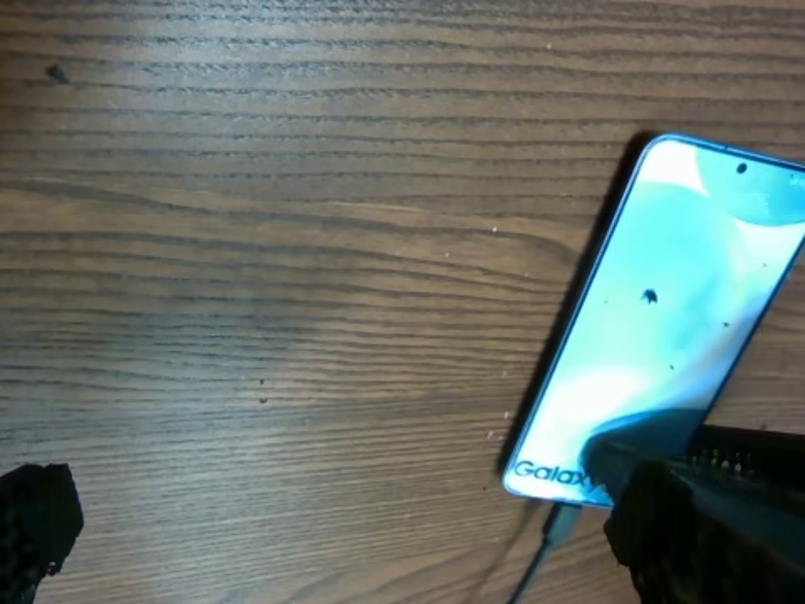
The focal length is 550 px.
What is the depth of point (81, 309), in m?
0.152
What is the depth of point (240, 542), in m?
0.212
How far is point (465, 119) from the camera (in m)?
0.167
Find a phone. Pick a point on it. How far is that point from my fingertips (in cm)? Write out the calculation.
Where the fingertips would meet: pixel (317, 496), depth ≈ 9.5 cm
Phone: pixel (721, 203), depth ≈ 19.6 cm
Forward = object depth - fingertip depth = 19.6 - 9.5 = 10.1 cm
Right of the fingertips ≈ 14.6 cm
Down from the fingertips ≈ -7.0 cm
Total distance = √(forward² + right² + down²) = √(10.1² + 14.6² + (-7.0)²) = 19.1 cm
